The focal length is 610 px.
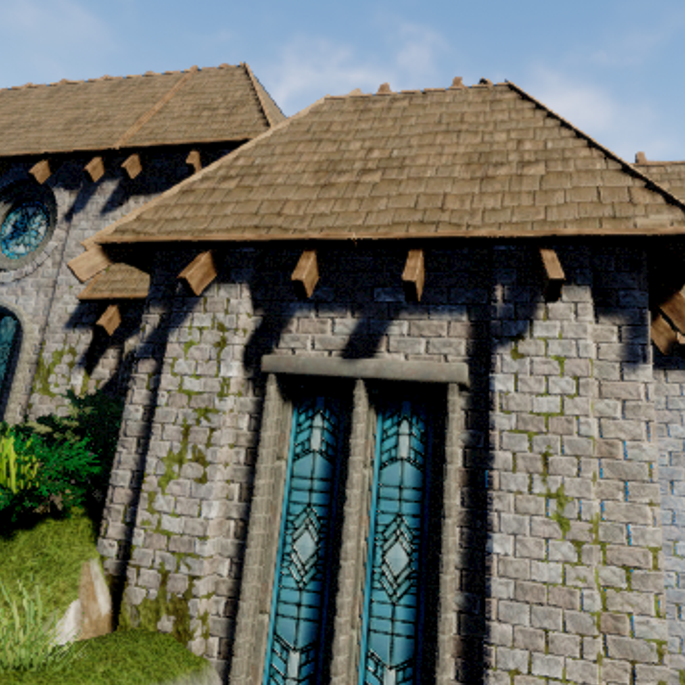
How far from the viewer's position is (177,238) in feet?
24.1

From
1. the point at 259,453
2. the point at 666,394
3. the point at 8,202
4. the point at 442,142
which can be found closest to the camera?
the point at 259,453

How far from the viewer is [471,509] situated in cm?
634

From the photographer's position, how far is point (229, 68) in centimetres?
1390

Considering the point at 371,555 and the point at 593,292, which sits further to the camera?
the point at 371,555

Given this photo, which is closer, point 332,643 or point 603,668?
point 603,668

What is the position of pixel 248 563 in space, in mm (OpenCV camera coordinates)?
(-961, 2240, 6817)

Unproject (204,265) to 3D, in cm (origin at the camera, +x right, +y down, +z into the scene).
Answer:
(-161, -94, 722)

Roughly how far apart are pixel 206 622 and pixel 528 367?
4.24 meters

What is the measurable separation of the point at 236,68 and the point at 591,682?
43.5ft

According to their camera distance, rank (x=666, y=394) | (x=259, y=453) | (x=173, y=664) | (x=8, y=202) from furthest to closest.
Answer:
(x=8, y=202), (x=666, y=394), (x=259, y=453), (x=173, y=664)

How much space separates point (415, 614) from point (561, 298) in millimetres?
3472

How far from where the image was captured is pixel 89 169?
1167 centimetres

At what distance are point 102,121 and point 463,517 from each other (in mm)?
11262

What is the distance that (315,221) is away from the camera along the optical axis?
23.2ft

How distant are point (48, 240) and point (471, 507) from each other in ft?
33.5

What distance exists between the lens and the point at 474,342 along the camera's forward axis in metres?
6.60

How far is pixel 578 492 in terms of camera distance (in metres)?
5.86

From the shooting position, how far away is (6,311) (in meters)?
12.5

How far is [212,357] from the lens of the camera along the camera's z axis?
23.9ft

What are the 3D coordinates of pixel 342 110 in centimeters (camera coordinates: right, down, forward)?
(1, -364, 917)

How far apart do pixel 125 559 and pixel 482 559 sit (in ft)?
13.0
